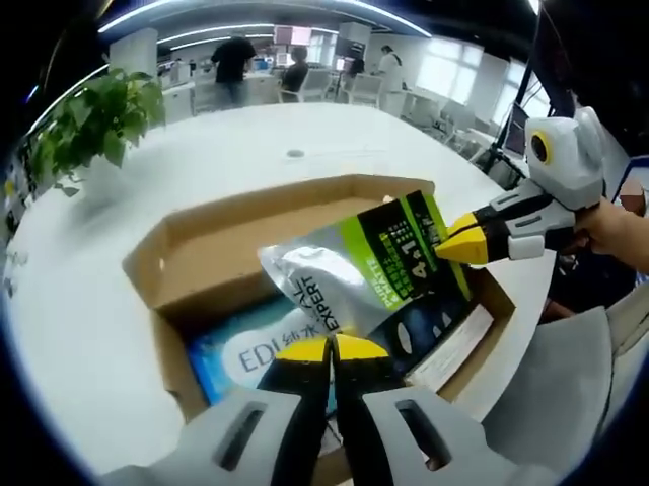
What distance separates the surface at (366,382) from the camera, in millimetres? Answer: 65 mm.
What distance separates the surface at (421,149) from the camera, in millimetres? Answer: 659 mm.
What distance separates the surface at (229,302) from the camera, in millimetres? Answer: 153 mm.
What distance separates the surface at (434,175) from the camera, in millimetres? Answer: 524 mm.
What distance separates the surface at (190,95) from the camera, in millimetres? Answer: 1778 mm.
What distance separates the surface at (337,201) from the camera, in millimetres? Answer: 338 mm.
